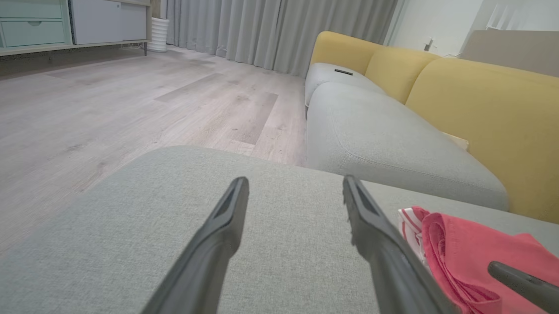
As far as I can tell, point (171,136) is 1215 mm from the camera.
The depth at point (368,137) is 716 mm.
Relative to the camera, point (33,273) sits at a depth of 202 mm.
The distance from the camera to point (424,199) comes out to 427 mm.
Measured from the camera, the closer of point (88,297) and point (392,16) is point (88,297).
Looking through the camera, point (502,109) is about 802 mm away.
